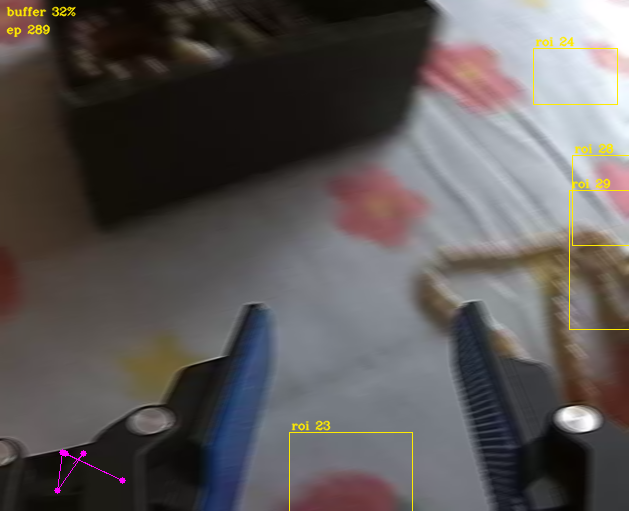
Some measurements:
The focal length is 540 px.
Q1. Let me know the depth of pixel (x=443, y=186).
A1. Pixel (x=443, y=186) has a depth from the camera of 0.197 m.

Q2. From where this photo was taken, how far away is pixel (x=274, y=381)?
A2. The range from the camera to pixel (x=274, y=381) is 0.150 m.

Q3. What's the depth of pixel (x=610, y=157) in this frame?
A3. Pixel (x=610, y=157) is at a depth of 0.217 m.

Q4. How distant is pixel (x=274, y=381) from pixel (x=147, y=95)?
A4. The actual distance between pixel (x=147, y=95) and pixel (x=274, y=381) is close to 0.086 m.

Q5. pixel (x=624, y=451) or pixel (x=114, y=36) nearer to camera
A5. Weighing pixel (x=624, y=451) against pixel (x=114, y=36) for camera distance, the nearer is pixel (x=624, y=451).

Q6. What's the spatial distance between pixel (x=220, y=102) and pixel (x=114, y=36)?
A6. The distance separating pixel (x=220, y=102) and pixel (x=114, y=36) is roughly 0.096 m.

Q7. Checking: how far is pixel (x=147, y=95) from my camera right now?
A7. The estimated depth of pixel (x=147, y=95) from the camera is 0.135 m.

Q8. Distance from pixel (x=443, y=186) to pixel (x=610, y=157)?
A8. From pixel (x=610, y=157) to pixel (x=443, y=186) it is 0.091 m.

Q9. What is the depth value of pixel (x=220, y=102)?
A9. The camera sees pixel (x=220, y=102) at a depth of 0.150 m.

